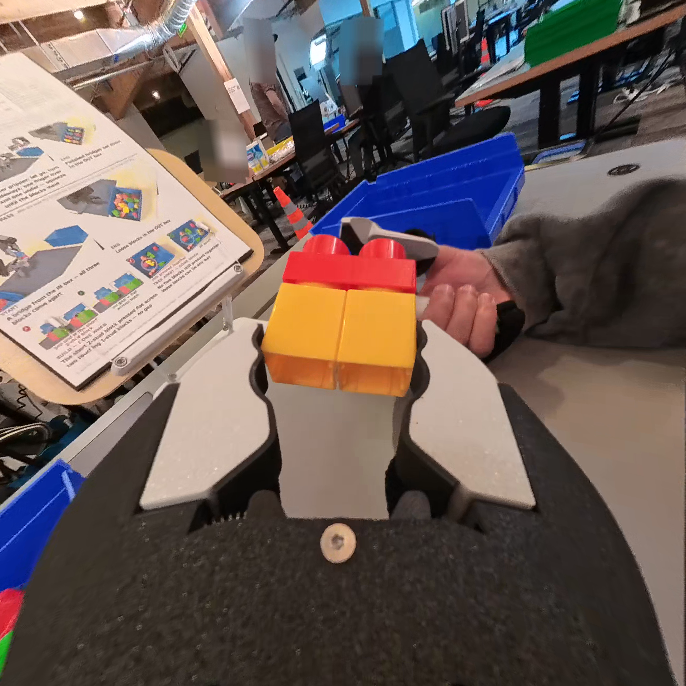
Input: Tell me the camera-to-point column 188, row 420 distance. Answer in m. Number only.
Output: 0.08
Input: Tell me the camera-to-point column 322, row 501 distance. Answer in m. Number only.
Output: 0.26
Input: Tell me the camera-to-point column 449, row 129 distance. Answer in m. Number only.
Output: 2.11
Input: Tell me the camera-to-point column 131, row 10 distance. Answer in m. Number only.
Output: 4.07
